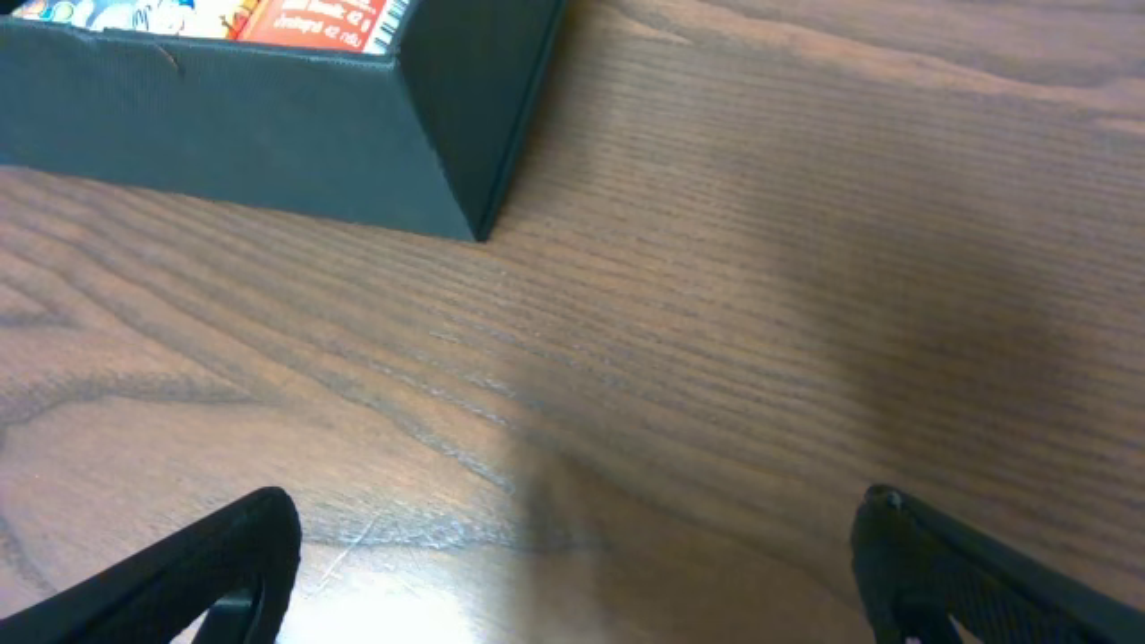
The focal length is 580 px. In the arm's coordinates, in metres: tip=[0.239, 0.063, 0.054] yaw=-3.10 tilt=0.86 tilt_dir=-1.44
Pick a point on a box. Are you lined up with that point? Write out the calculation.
Box: pixel (351, 136)
Going straight down, the gripper lands at: (591, 553)
Gap right in the picture ≈ -0.060 m
Gap up in the picture ≈ 0.099 m
Picture right, in the arm's axes = (cos(yaw), sin(yaw)) = (cos(-3.10), sin(-3.10)) = (-0.999, -0.042)
Picture up, in the arm's axes = (-sin(yaw), cos(yaw)) = (0.042, -0.999)
Move = gap right * picture right + gap up * picture up = -0.060 * (-0.999, -0.042) + 0.099 * (0.042, -0.999) = (0.064, -0.096) m
Target = tip + move = (0.239, 0.063) + (0.064, -0.096) = (0.303, -0.033) m
Length of the move = sqrt(0.064^2 + (-0.096)^2) = 0.115 m
Lined up (within 0.02 m)? 0.115 >= 0.02, so no
